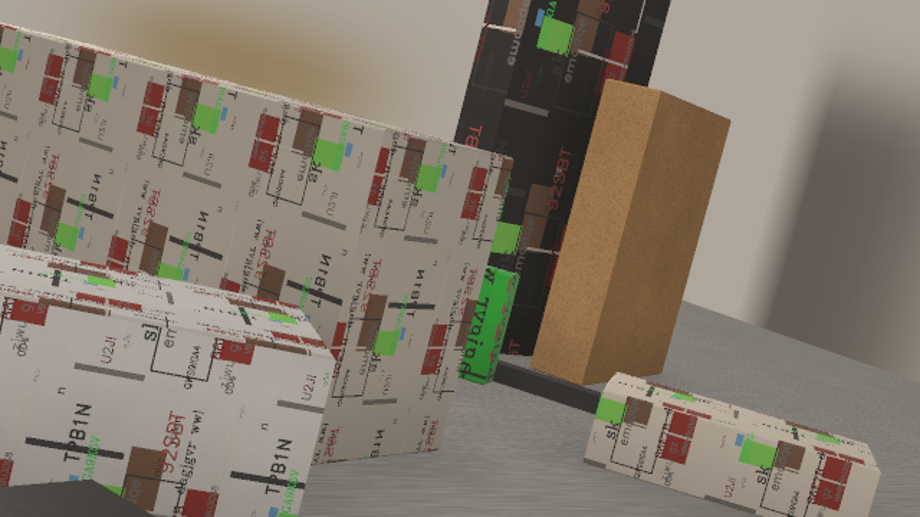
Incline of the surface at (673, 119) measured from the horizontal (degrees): 90
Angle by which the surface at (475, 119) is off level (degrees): 90
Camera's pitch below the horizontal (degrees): 6
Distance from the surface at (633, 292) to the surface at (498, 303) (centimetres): 12
